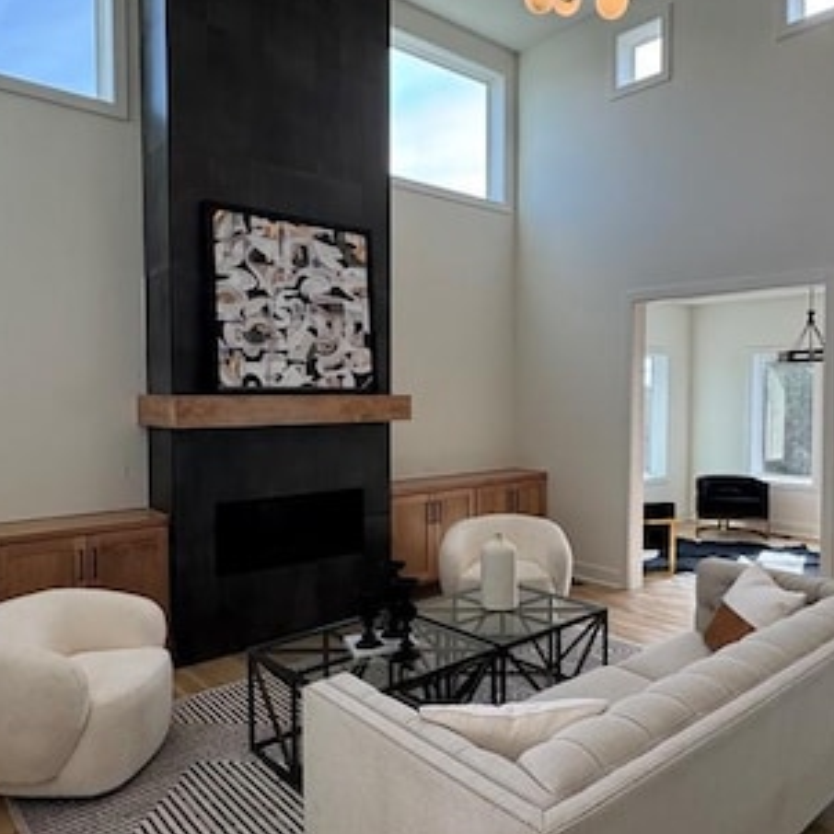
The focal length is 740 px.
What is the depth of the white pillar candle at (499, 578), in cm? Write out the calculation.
Endpoints: (499, 534), (499, 612)
Physical span: about 37.9 cm
Apparent span = 612 - 534 = 78 px
Distance from the camera = focal length * physical span / apparent span = 740 * 37.9 / 78 = 359.6 cm
